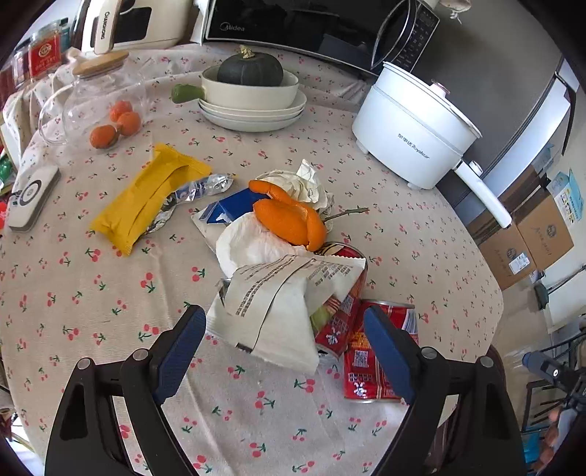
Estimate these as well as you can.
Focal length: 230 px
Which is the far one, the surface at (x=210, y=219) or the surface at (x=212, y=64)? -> The surface at (x=212, y=64)
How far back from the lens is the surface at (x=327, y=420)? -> Approx. 14.1 cm
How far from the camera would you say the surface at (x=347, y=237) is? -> Approx. 23.9 cm
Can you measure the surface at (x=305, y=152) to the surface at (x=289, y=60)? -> Approx. 23.3 cm
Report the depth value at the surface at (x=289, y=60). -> Approx. 33.3 cm
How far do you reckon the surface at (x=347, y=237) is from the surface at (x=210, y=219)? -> Approx. 14.4 cm
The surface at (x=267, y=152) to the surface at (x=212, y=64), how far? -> Approx. 23.2 cm
